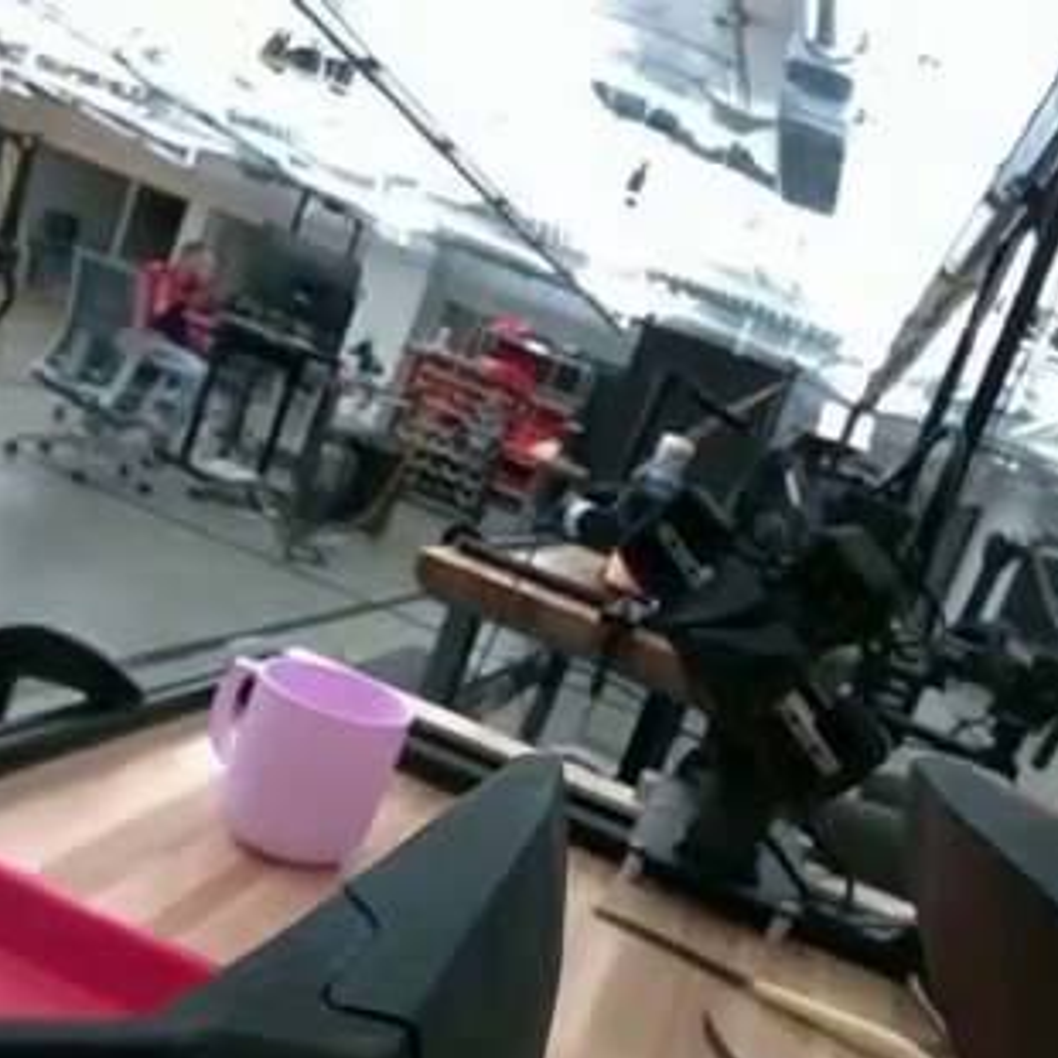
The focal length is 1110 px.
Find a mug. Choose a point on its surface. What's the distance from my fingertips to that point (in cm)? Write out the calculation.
Where the fingertips would meet: at (754, 817), depth ≈ 11.0 cm
Mug: at (312, 752), depth ≈ 57.9 cm
Forward = object depth - fingertip depth = 57.9 - 11.0 = 46.9 cm
Right of the fingertips ≈ -18.8 cm
Down from the fingertips ≈ 4.8 cm
Straight-line distance = √(forward² + right² + down²) = √(46.9² + (-18.8)² + 4.8²) = 50.8 cm
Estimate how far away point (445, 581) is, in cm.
181.8
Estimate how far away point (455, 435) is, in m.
5.415
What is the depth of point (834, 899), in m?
0.779
